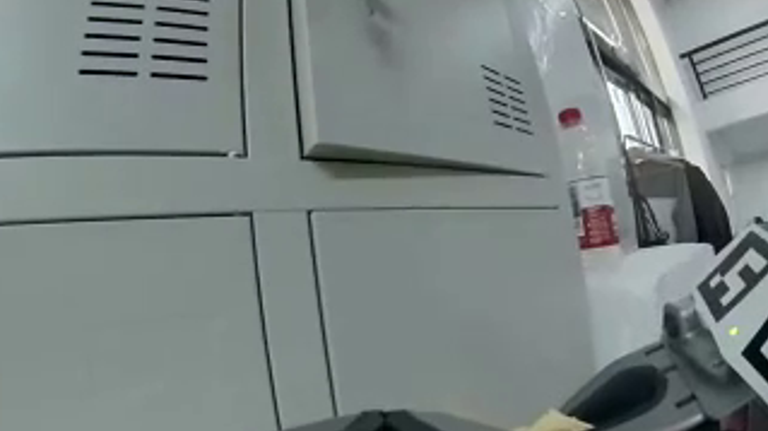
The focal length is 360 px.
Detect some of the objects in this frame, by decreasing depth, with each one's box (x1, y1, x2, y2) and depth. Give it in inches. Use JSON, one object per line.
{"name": "plastic bottle with red label", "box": [559, 108, 621, 255], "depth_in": 17.1}
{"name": "gray metal locker", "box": [313, 209, 592, 429], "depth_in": 10.0}

